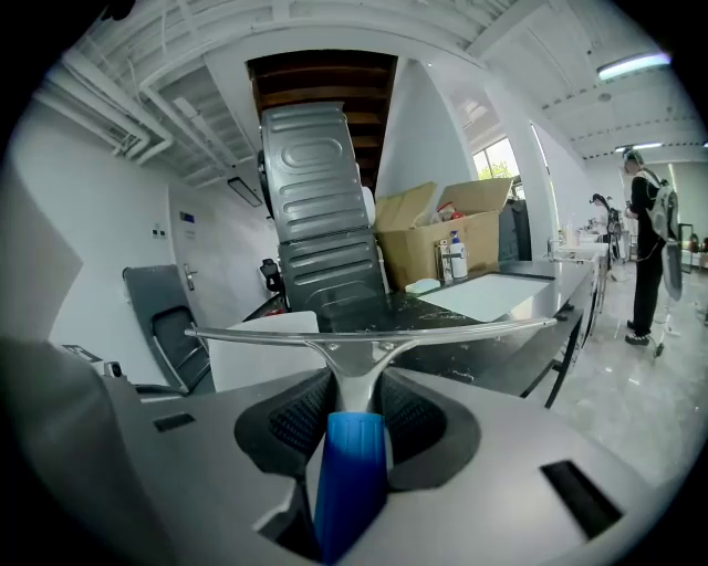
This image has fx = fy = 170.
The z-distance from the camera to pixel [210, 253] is 203 cm.
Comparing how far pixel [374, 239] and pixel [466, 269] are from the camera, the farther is pixel [374, 239].
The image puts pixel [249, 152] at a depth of 172 cm.
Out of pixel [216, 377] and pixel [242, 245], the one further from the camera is pixel [242, 245].
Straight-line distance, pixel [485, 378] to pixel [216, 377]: 80 cm.
